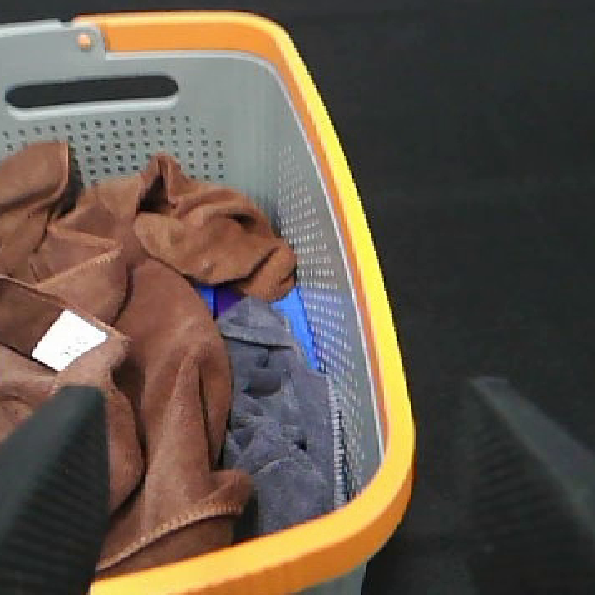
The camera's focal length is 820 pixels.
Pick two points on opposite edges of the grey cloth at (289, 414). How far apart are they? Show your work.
True size ≈ 5.4 cm
Edges: (231, 420), (332, 410)
Size in pixels = √((332 − 231)² + (420 − 410)²) = 101 px
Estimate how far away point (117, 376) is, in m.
0.437
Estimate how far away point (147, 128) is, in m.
0.568
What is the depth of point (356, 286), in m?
0.367
